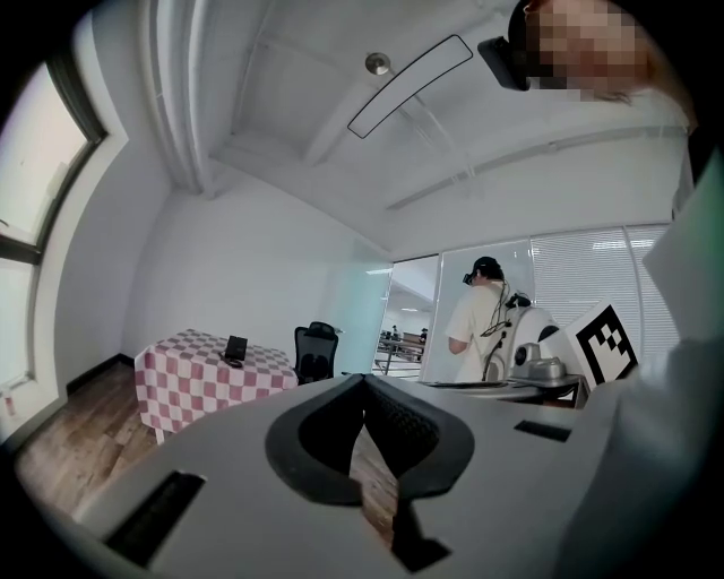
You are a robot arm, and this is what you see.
Please tell me the depth of pixel (277, 240) as seen from the camera. Measure in meters. Digits only.
1.89

Give me the difference in range between pixel (352, 147) and pixel (257, 239), the first being farther. Measure in meters. Digits only.
0.33

How much further away from here is pixel (439, 197) than pixel (304, 138)? Measure in meters. Digits only.
0.56

distance camera pixel (406, 394)
Measure in meters. Digits only.
0.08

Has pixel (397, 260) got more than 2m of space between it and the camera?
yes

